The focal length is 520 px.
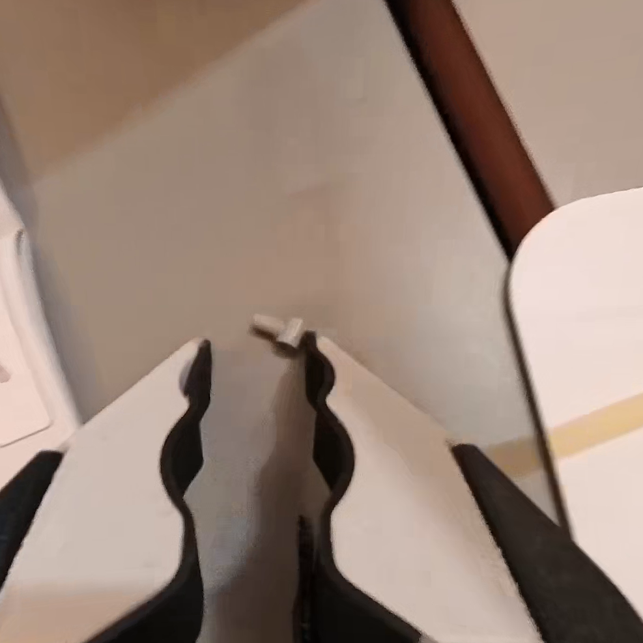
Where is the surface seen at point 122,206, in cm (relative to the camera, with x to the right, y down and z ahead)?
(-6.4, -3.5, 16.8)

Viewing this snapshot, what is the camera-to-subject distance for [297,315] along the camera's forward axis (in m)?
0.16

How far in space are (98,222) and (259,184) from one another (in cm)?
5.2

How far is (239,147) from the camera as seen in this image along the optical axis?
0.575 feet

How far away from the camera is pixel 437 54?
0.19 meters

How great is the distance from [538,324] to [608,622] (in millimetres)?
103

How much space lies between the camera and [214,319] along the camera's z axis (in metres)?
0.16

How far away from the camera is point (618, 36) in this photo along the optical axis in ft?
0.63

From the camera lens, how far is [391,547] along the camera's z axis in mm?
72

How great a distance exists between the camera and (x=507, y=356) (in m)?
0.16

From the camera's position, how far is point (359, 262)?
0.17m

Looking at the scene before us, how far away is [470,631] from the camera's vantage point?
6.2 cm

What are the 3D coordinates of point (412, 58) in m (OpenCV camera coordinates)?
(0.028, -0.083, 0.189)

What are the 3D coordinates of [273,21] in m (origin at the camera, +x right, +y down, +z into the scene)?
(-0.018, -0.097, 0.189)

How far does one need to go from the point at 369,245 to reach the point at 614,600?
118 mm
